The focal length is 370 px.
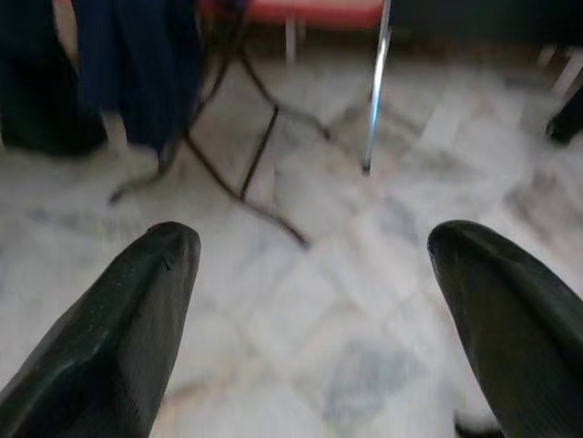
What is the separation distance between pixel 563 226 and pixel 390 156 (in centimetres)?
52.5

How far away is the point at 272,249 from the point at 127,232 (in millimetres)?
406

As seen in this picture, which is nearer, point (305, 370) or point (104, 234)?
point (305, 370)

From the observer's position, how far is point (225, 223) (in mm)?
1031

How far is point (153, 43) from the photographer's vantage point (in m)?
0.443

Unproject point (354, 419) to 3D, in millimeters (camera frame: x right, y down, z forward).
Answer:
(121, 415, 758)

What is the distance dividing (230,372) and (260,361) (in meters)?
0.069

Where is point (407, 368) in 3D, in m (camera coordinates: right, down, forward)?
(0.248, 0.331, 0.813)

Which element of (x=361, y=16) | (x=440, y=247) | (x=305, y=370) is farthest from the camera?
(x=305, y=370)

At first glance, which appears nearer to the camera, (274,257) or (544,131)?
(274,257)

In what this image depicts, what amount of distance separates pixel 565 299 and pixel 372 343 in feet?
2.743

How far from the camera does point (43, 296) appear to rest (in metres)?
0.900

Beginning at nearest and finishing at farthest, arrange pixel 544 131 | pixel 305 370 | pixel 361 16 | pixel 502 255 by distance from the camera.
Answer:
pixel 502 255 → pixel 361 16 → pixel 305 370 → pixel 544 131

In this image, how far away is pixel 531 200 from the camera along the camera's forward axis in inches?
42.73

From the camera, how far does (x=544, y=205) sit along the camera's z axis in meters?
1.071

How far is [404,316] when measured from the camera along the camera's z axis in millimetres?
880

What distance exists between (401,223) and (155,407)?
1015 mm

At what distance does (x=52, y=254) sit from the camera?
3.173 ft

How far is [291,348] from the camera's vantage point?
2.750ft

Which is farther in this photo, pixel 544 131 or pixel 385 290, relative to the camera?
pixel 544 131

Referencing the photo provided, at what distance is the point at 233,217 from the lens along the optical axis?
3.421 ft

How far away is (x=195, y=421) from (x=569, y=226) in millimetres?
1089

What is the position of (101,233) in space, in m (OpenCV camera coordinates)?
(-0.537, 0.039, 1.007)
